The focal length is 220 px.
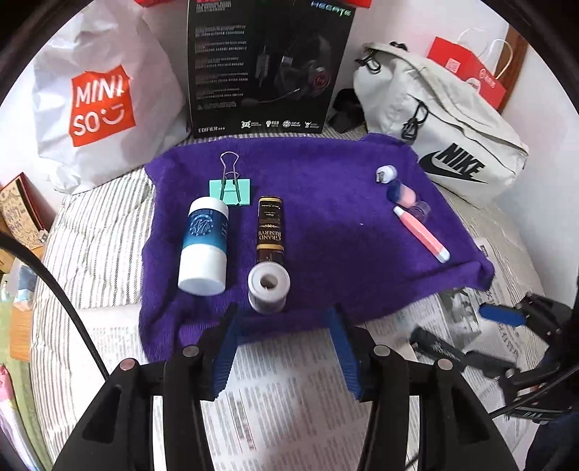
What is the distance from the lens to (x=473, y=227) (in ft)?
0.909

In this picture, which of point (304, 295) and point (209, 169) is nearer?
point (304, 295)

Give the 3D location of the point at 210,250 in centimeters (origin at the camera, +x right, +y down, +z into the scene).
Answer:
(-5.4, 0.0, 15.2)

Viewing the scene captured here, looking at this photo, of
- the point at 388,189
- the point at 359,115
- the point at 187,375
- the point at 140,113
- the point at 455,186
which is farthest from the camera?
the point at 359,115

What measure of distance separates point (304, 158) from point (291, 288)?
0.550 ft

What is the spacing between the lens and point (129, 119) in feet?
0.535

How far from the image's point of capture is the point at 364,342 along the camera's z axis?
0.083 m

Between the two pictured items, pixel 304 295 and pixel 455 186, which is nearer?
pixel 304 295

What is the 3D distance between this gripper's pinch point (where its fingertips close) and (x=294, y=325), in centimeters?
1.7

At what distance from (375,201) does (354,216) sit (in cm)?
4.8

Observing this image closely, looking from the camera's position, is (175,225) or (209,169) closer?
(175,225)

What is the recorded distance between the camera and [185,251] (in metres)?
0.150

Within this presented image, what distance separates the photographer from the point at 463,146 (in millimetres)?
234

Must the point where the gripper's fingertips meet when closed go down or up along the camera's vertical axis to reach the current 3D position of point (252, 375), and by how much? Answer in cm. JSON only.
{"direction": "down", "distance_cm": 5.7}

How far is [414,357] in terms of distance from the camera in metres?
0.139

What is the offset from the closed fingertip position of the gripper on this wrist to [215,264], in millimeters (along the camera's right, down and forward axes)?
(-49, -26, 19)

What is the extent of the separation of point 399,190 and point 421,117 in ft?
0.417

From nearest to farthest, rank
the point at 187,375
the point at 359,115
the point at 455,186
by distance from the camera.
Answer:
1. the point at 187,375
2. the point at 455,186
3. the point at 359,115

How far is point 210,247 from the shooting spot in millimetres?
153

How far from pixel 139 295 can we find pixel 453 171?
45.1 centimetres

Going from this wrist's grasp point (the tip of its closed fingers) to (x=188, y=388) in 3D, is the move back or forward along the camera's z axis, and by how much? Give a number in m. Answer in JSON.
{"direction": "back", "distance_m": 0.074}

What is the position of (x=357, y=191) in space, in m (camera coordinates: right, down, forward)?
(0.088, -0.073, 0.257)

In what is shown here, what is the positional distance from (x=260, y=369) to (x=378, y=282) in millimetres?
129

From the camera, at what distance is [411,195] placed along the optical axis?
24.5 cm

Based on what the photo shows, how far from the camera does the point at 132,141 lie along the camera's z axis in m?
0.192

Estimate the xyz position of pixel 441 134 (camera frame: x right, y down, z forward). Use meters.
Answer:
(0.232, -0.174, 0.237)

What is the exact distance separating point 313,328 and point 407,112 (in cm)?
30.9
